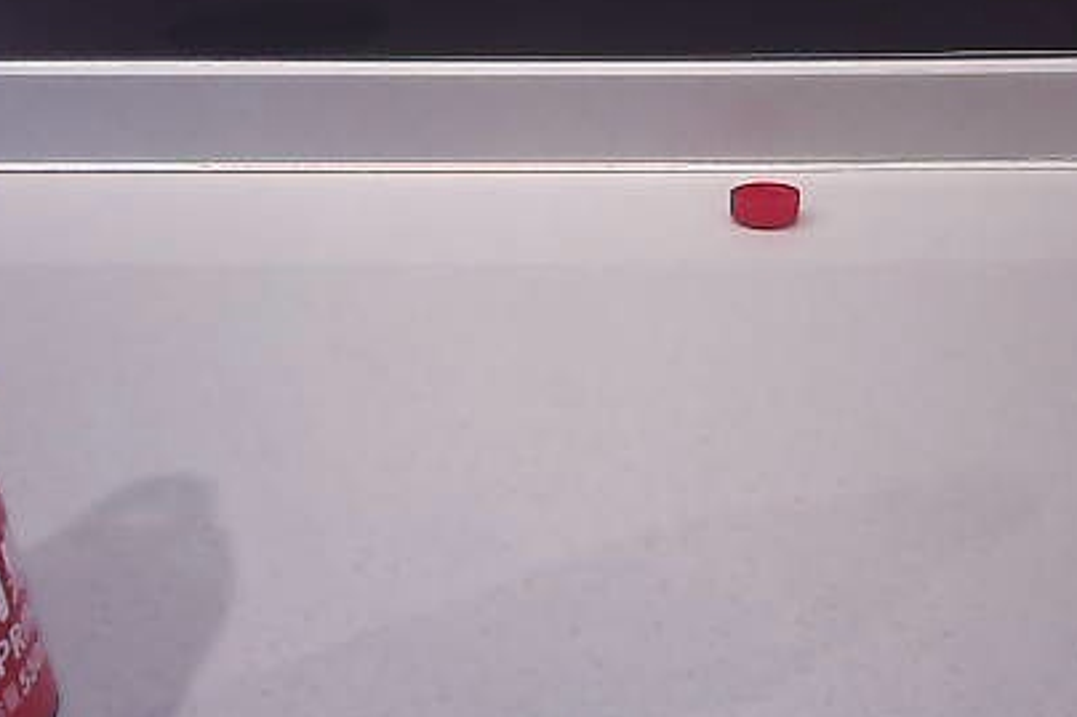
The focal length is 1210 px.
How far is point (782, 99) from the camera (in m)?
0.642
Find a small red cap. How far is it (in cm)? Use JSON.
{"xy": [766, 209], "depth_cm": 57.1}
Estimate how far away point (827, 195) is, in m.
0.617
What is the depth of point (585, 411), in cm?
40.7
